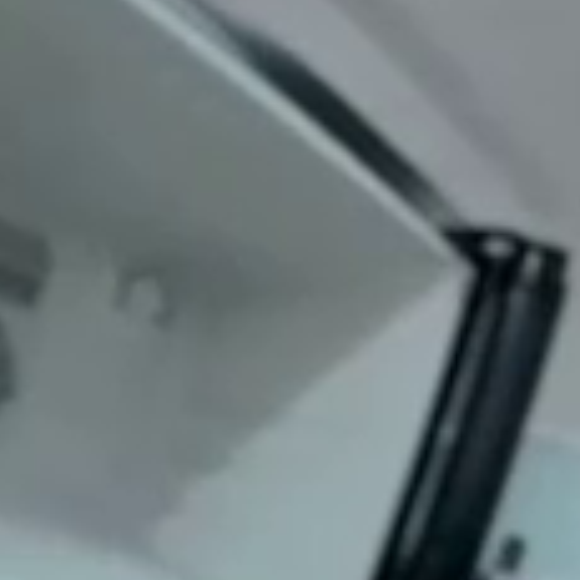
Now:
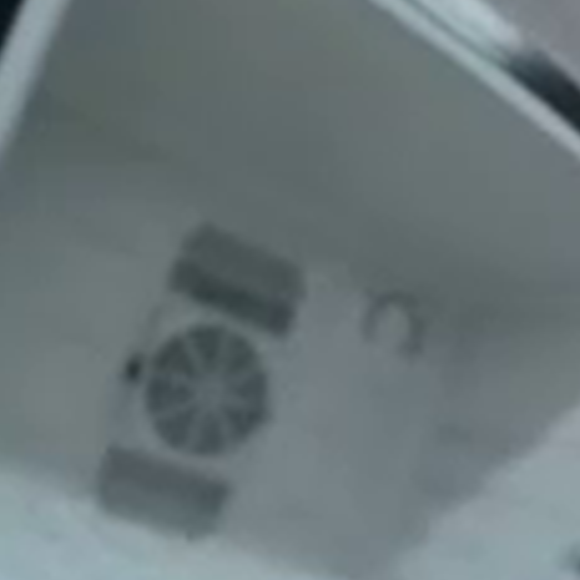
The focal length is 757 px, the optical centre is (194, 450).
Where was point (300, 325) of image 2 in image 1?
[47, 298]
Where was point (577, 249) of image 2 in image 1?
[318, 230]
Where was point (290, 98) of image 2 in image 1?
[25, 71]
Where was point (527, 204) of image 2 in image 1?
[266, 185]
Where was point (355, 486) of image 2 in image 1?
[108, 458]
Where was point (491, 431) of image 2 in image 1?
[239, 403]
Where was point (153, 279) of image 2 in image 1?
out of view
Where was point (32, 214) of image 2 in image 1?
out of view
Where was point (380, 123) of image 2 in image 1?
[117, 100]
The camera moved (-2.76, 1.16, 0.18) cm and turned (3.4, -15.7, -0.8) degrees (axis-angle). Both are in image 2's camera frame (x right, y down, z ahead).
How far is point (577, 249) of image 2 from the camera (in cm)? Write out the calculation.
In image 1: (318, 230)
Lens distortion: too large to triangulate
Depth: about 37.4 cm
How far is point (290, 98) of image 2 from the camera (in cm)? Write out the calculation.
In image 1: (25, 71)
Lens distortion: too large to triangulate
Depth: about 32.9 cm
